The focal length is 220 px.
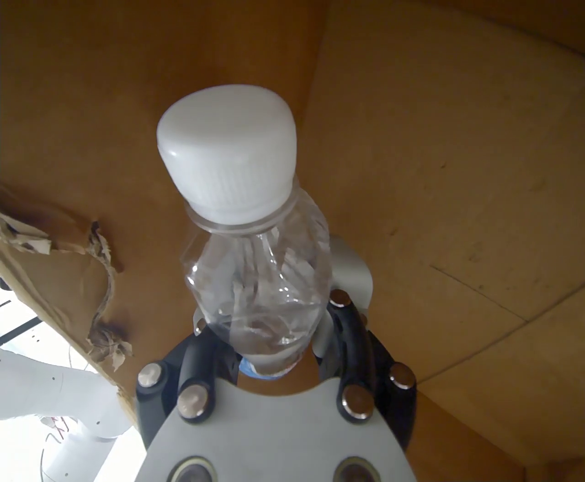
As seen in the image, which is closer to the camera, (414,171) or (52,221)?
(52,221)

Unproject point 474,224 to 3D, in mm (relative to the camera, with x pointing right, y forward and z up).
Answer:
(100, 108, 9)

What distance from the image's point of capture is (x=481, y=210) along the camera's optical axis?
0.10 m

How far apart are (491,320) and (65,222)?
209 mm

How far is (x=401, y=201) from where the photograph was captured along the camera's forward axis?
0.12 meters

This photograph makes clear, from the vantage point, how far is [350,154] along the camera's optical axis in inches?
5.12

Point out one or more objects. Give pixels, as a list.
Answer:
- clear bottle (255, 274)

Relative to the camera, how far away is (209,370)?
0.217 feet

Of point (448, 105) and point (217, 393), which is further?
point (448, 105)

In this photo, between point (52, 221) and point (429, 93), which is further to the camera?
point (429, 93)

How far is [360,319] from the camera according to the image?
0.08 metres

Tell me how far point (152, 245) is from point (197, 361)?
5.7 centimetres

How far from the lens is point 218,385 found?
6.2 centimetres

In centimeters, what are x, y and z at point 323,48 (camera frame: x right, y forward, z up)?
(2.3, 11.3, 10.6)

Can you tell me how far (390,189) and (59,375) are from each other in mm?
542

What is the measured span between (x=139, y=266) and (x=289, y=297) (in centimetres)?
7.1

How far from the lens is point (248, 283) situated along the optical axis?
0.08 metres

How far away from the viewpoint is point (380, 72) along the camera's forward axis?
102 millimetres
